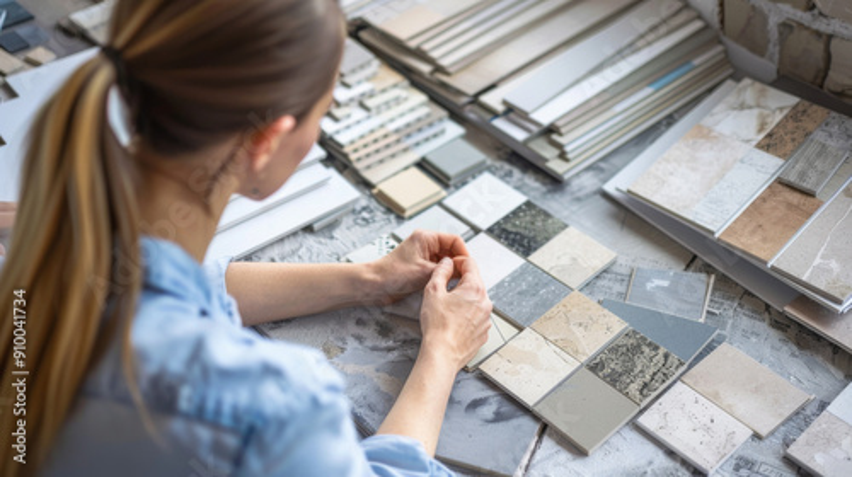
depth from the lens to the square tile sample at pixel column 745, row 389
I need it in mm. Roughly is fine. 1091 mm
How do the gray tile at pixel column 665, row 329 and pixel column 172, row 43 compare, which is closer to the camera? pixel column 172, row 43
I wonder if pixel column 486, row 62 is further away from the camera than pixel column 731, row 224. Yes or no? yes
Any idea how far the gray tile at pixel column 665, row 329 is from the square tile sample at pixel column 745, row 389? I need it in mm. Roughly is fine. 88 mm
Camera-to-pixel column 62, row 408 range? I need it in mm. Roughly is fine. 822 mm
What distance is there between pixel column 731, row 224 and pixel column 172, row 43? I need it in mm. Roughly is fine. 582 mm
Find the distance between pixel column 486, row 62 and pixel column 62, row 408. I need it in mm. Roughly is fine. 694 mm
